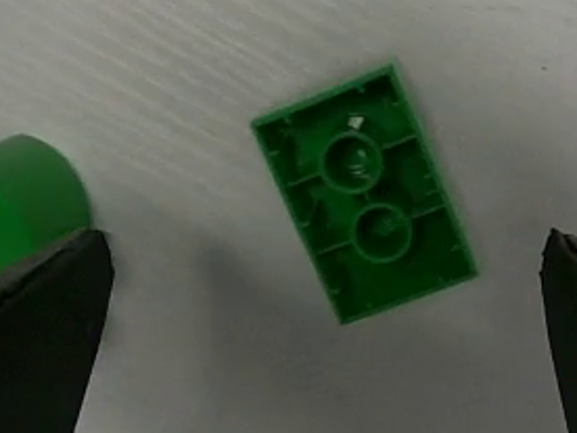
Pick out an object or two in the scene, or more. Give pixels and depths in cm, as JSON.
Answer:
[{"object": "green lego", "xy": [364, 193], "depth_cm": 16.9}]

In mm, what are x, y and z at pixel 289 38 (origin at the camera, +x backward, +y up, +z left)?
(-182, 40, 0)

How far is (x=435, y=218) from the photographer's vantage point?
0.168m

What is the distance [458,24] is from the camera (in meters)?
0.175

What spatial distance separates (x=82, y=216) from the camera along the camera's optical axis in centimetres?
19.7

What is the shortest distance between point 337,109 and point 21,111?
80mm

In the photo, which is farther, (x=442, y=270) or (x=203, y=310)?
(x=203, y=310)

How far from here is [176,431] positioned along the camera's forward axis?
217 mm

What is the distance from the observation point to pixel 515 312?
19.3 cm

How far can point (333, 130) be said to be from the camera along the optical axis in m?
0.167

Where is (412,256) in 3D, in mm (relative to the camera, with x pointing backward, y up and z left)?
(-171, -8, -26)

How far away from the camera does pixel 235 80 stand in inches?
7.37

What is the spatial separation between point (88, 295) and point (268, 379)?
7.4 cm

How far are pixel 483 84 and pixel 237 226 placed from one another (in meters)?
0.067

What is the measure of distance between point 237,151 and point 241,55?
0.022 m

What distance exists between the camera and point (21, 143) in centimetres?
19.5

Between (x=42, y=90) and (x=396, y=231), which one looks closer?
(x=396, y=231)
